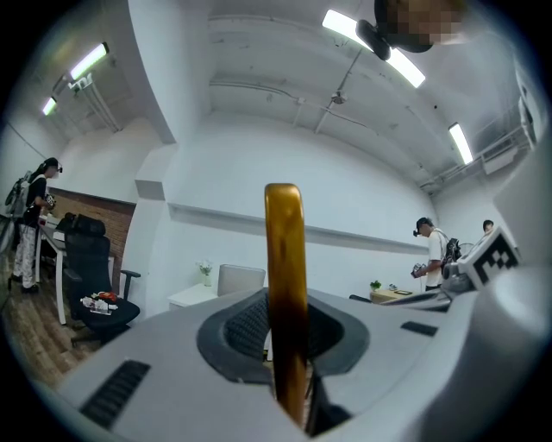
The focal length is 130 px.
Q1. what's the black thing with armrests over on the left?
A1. it's an office chair with some small items sitting on its seat.

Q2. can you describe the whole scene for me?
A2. it's a fisheye view of a white-walled room with bright strip lights on the ceiling and a wood-look floor on the left. a shiny gold-coloured upright piece and grey gripper parts fill the foreground. people wearing headgear stand on both sides, with desks and a black office chair around the room.

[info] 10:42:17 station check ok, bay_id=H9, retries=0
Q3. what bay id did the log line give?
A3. the bay id in the log is H9.

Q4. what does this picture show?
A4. a wide fisheye shot from a gripper in a white office-like room, with a few people standing near desks in the background.

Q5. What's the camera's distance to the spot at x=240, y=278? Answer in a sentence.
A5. The camera sees the spot at x=240, y=278 at a depth of 87 centimetres.

